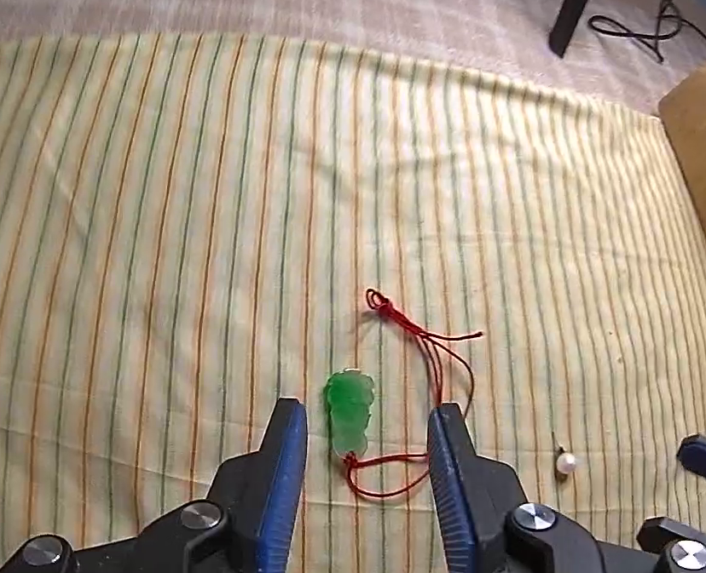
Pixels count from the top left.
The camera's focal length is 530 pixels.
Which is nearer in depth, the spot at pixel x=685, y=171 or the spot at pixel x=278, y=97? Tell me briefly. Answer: Closer: the spot at pixel x=278, y=97
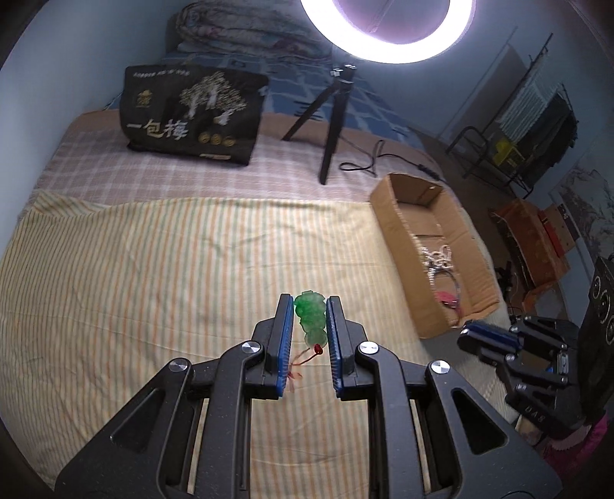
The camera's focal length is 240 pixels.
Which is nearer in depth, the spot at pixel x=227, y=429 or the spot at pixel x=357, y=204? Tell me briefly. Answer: Closer: the spot at pixel x=227, y=429
